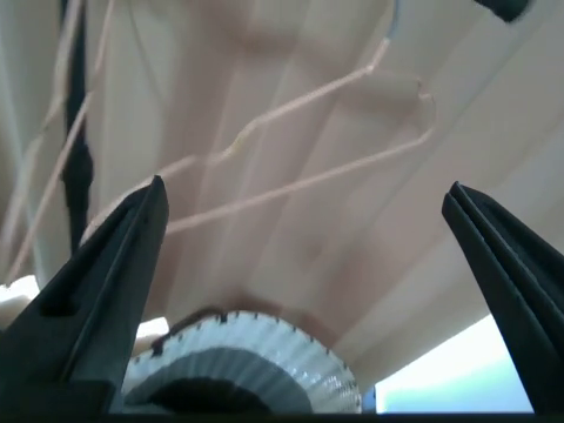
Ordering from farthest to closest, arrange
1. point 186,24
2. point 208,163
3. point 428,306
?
point 428,306, point 208,163, point 186,24

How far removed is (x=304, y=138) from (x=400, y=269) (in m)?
0.456

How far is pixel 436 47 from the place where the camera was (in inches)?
19.55

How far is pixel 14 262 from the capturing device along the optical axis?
3.043 ft

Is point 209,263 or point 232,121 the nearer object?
point 232,121

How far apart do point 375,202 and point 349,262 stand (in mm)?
216

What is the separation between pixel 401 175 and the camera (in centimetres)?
67.5

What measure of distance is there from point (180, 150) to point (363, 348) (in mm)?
817

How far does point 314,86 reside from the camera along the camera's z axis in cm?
55.5

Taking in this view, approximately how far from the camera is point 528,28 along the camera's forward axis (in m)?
0.469

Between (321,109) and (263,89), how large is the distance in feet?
0.302

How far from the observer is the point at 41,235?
903 millimetres

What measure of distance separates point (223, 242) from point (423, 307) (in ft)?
1.675

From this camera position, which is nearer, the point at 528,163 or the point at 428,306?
the point at 528,163

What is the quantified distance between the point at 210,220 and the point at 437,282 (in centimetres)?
54.3

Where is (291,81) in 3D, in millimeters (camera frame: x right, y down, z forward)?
(14, -187, 551)

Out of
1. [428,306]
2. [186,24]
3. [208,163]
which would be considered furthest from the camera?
[428,306]

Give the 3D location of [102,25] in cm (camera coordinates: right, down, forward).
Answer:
(-23.5, -24.4, 49.6)

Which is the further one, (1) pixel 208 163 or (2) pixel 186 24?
(1) pixel 208 163

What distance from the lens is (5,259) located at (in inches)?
35.75

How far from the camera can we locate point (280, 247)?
868 millimetres

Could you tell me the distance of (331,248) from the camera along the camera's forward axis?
860mm

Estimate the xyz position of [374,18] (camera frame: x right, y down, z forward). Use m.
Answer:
(0.115, -0.241, 0.475)
